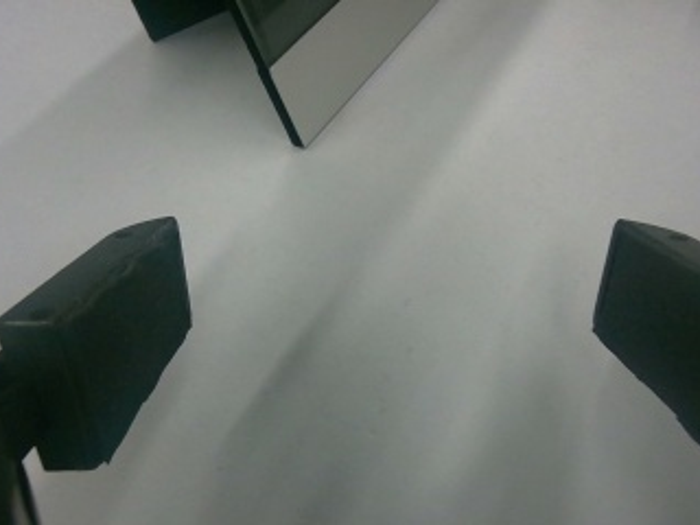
Query: Quick one: point (602, 316) or point (670, 208), which is farther out from the camera? Use a full sentence.
Result: As for point (670, 208) and point (602, 316), the farther away is point (670, 208).
Query: Quick one: point (215, 171) or point (495, 488), which is farther out from the camera? Use a full sentence.
Result: As for point (495, 488) and point (215, 171), the farther away is point (215, 171).
Query: Quick one: point (106, 305) or point (226, 237), which is farther out from the camera? Use a full sentence.
Result: As for point (226, 237) and point (106, 305), the farther away is point (226, 237).
Query: Could you estimate how far point (252, 418) is from the camera? Use centimetres. Use a full sentence.
Result: Looking through the camera, point (252, 418) is about 11.3 centimetres away.
